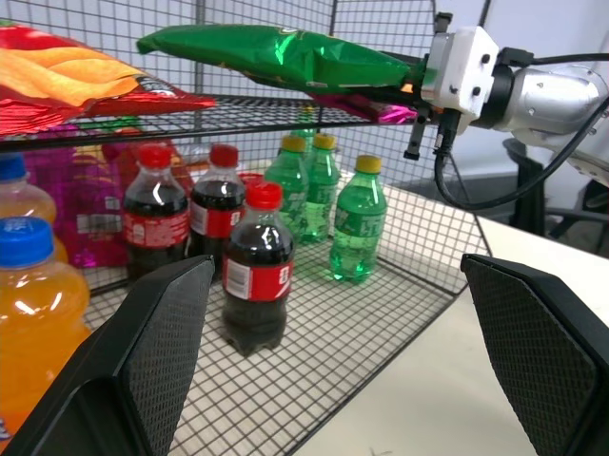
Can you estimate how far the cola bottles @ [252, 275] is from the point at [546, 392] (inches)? 9.8 in
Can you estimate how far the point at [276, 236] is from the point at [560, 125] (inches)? 9.1 in
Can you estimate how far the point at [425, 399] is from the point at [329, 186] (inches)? 10.9 in
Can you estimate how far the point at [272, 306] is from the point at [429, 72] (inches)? 8.5 in
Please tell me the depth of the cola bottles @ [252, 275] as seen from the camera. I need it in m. 0.301 m
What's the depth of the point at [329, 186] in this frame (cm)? 49.3 cm
